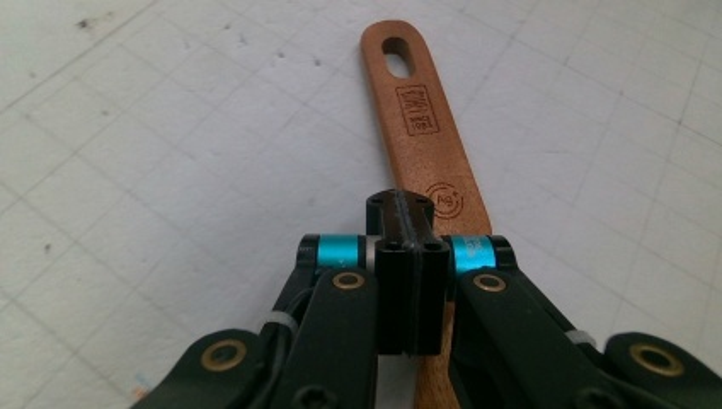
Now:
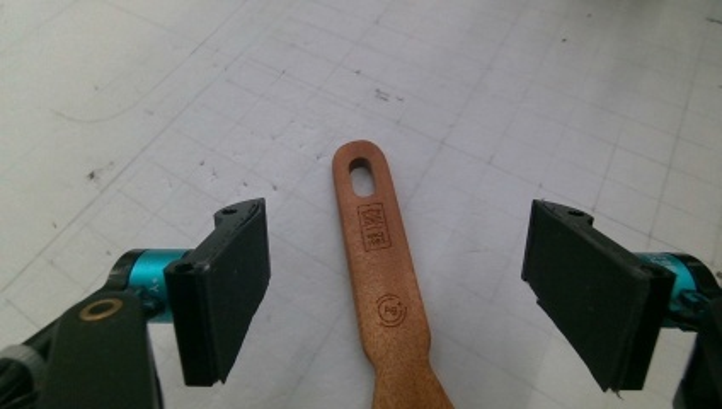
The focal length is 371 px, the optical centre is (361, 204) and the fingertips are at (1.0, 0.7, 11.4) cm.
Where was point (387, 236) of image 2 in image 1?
[433, 120]
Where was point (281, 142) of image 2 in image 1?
[325, 15]
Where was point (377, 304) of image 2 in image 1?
[427, 193]
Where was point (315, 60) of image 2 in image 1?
out of view
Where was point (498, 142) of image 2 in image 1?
[573, 44]
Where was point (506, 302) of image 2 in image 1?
[589, 207]
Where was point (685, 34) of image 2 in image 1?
out of view
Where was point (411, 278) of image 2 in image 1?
[465, 166]
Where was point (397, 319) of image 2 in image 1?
[453, 210]
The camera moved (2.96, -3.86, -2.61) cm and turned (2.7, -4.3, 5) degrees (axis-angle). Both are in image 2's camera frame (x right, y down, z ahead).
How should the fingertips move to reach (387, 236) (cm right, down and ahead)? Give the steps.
Same point in image 1: (433, 120)
Lens distortion: small
With the camera's turn undone = (433, 120) rotated by (-2.7, 4.3, -5) degrees = (455, 130)
Parallax in y = 130 − 236 = -106 px
Pixels from centre = 130 − 204 = -74 px
Depth = (focal length × move down − pixels from centre × move ahead) / parallax = (371 × (-3.86) − (-74) × (-2.61)) / (-106) = (-1432.06 − 193.14) / (-106) = -1625.2 / (-106) = 15.3 cm
Right of the camera = (x − centre x) × depth / focal length = (387 − 361) × 15.3 / 371 = 1.1 cm
Down from the camera = (y − centre y) × depth / focal length = (236 − 204) × 15.3 / 371 = 1.3 cm
Offset = (right, down, depth) − fingertips = (1.1, 1.3, 15.3) − (1.0, 0.7, 11.4) = (0.1, 0.6, 3.9) cm
Would closing now pinch that exact spot? no
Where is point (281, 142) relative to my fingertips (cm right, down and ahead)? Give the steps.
Same point in image 1: (325, 15)
Lens distortion: small
With the camera's turn undone = (325, 15) rotated by (-2.7, 4.3, -5) degrees = (338, 40)
Parallax in y = 40 − 142 = -102 px
Pixels from centre = 40 − 204 = -164 px
Depth = (focal length × move down − pixels from centre × move ahead) / parallax = (371 × (-3.86) − (-164) × (-2.61)) / (-102) = (-1432.06 − 428.04) / (-102) = -1860.1 / (-102) = 18.2 cm
Right of the camera = (x − centre x) × depth / focal length = (281 − 361) × 18.2 / 371 = -3.9 cm
Down from the camera = (y − centre y) × depth / focal length = (142 − 204) × 18.2 / 371 = -3.0 cm
Offset = (right, down, depth) − fingertips = (-3.9, -3.0, 18.2) − (1.0, 0.7, 11.4) = (-4.9, -3.7, 6.8) cm
Would closing now pinch that exact spot? no
